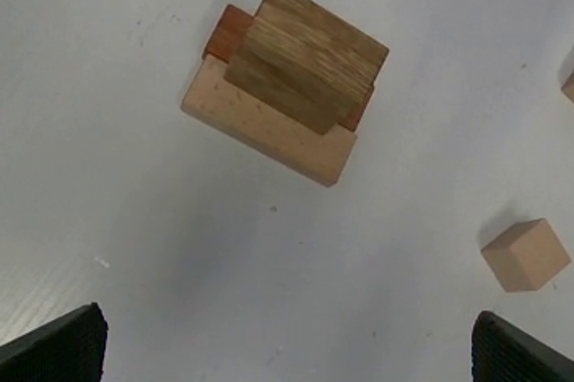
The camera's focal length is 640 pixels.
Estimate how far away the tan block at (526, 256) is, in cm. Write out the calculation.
True size: about 4.1 cm
Edges: (496, 277), (557, 236)
Apparent size = sqrt((557 - 496)^2 + (277 - 236)^2) = 73 px
Distance = focal length * true size / apparent size = 640 * 4.1 / 73 = 35.9 cm
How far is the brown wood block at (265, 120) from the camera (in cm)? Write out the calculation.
True size: about 8.9 cm
Edges: (193, 81), (345, 163)
Apparent size = sqrt((345 - 193)^2 + (163 - 81)^2) = 173 px
Distance = focal length * true size / apparent size = 640 * 8.9 / 173 = 32.9 cm
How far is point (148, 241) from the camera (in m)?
0.321
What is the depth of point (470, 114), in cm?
37.9
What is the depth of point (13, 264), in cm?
30.3
